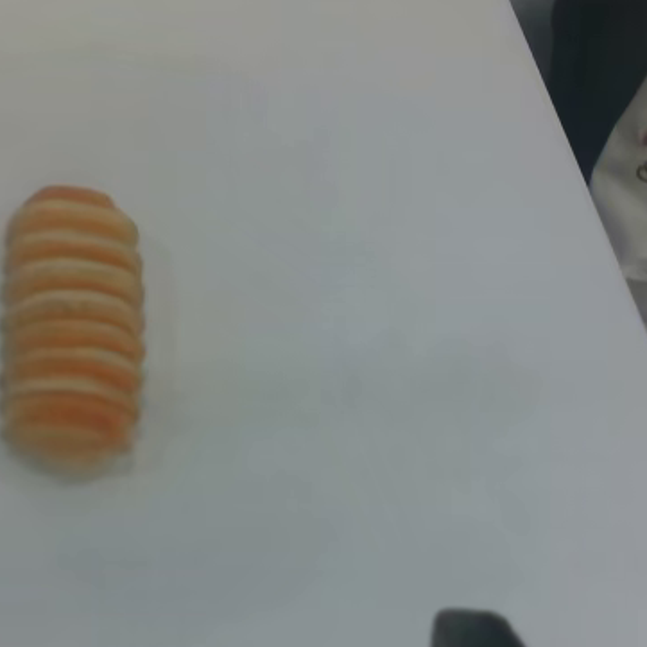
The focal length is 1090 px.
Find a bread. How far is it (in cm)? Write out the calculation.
Position in the image: (72, 293)
Edges: (3, 326), (141, 329)
Size in the image = sqrt((141 - 3)^2 + (329 - 326)^2) = 138 px
Actual size: about 6.0 cm
Distance from the camera = focal length * actual size / size in the image = 1090 * 6.0 / 138 = 47.4 cm
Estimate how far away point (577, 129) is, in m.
0.733
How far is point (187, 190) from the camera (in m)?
0.565
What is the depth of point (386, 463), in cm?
48.7
